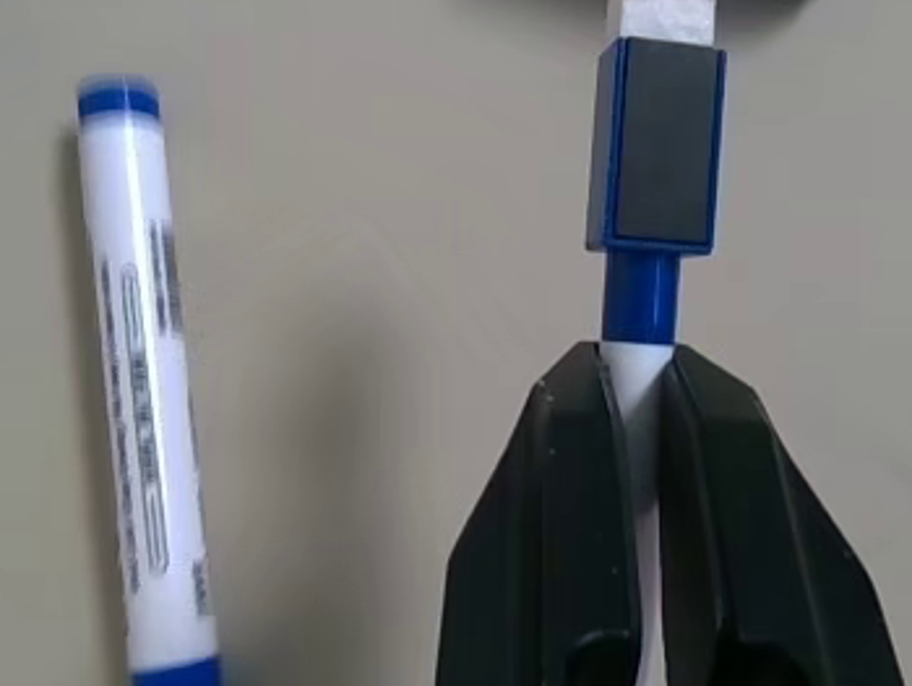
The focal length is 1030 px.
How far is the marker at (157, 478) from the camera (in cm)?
16.7
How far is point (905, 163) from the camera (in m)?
0.20
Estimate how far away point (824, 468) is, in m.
0.19
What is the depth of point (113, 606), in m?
0.18
